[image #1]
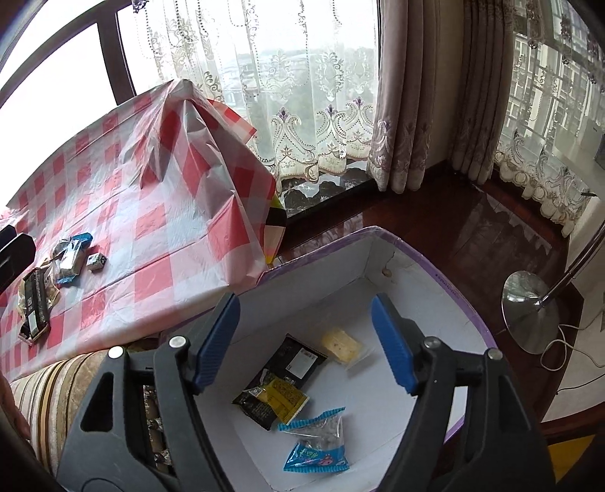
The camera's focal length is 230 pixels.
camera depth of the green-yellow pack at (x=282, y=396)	9.0 in.
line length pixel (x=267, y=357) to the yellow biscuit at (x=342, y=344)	4.1 in.
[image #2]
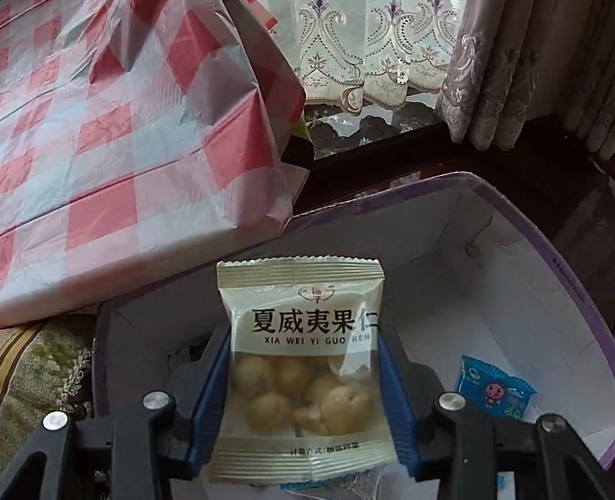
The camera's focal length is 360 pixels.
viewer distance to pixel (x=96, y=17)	13.2 in.
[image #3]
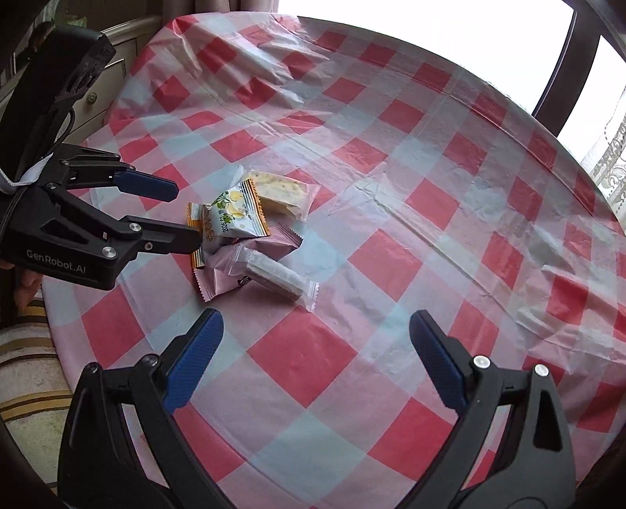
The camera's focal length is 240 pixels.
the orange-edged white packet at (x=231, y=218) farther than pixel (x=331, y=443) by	2.1 in.
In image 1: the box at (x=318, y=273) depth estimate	11.5 in.
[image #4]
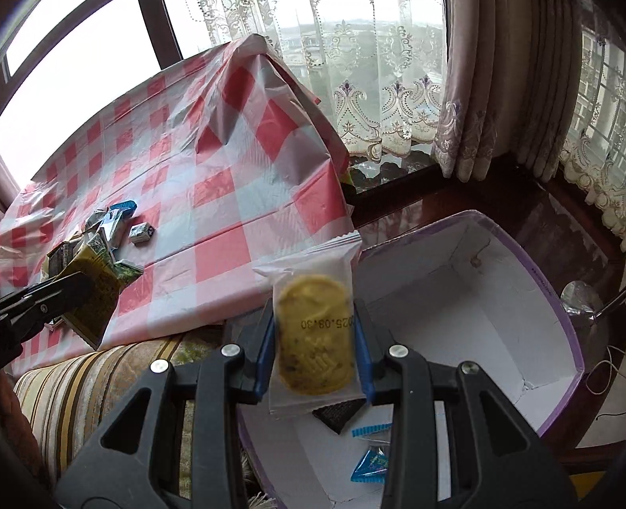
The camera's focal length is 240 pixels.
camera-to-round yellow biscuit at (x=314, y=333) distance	4.0 in.
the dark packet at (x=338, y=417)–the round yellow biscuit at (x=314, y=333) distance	7.6 in.
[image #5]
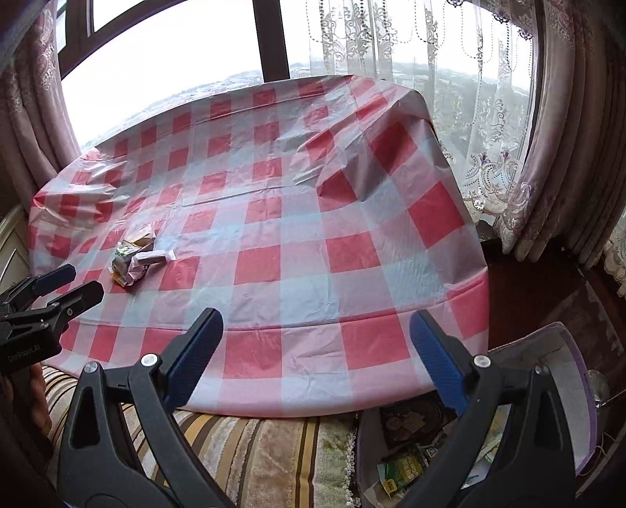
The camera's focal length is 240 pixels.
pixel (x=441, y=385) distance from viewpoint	2.8 in.
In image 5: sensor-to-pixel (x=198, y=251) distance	12.0 in.
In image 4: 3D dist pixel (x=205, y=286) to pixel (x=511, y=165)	65.3 in.
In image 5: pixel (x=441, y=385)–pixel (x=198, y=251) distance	12.6 in.
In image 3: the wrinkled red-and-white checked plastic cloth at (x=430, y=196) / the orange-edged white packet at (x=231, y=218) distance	8.8 in.
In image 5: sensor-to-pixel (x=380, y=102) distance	12.2 in.
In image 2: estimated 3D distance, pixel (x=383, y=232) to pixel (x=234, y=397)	8.1 in.
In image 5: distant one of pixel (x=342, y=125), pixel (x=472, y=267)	Pixel (x=342, y=125).
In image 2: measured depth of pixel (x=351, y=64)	35.6 in.
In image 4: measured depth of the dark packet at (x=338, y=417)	8.9 in.
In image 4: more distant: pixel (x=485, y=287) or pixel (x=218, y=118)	Pixel (x=218, y=118).
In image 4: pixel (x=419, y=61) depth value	25.8 in.
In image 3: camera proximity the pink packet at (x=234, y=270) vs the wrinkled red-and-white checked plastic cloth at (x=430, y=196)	The pink packet.
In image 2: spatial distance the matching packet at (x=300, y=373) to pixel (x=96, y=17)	19.7 in.
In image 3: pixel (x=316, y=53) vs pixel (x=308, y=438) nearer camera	Pixel (x=308, y=438).
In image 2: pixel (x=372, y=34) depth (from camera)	33.1 in.
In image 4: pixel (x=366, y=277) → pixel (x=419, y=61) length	36.6 in.
